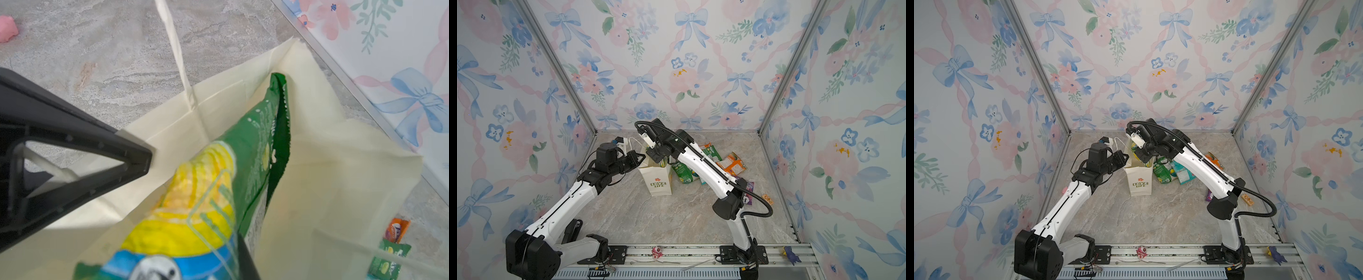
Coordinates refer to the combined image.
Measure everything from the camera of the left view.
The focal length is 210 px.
range to point (234,146) - 8.3 centimeters
point (45,106) depth value - 8.8 centimeters
depth diff point (376,59) - point (213,115) - 28.7 centimeters
range to point (138,98) - 36.9 centimeters
point (395,110) z distance from camera - 47.0 centimeters
range to point (30,24) - 34.6 centimeters
point (138,98) / point (30,24) distance - 22.5 centimeters
